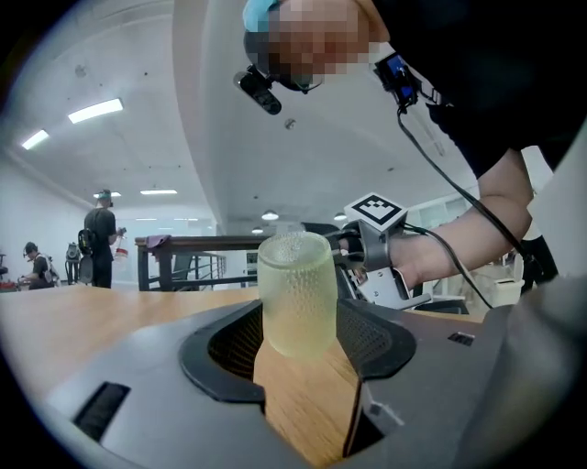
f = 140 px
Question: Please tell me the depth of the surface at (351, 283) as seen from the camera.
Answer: 0.19 metres.

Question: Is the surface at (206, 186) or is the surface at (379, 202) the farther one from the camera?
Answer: The surface at (206, 186).

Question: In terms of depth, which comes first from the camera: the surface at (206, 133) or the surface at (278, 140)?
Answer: The surface at (206, 133).

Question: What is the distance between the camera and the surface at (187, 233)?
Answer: 3.98 metres.

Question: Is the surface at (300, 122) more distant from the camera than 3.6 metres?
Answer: No.

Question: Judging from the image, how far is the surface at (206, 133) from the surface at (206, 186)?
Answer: 1.12 metres.

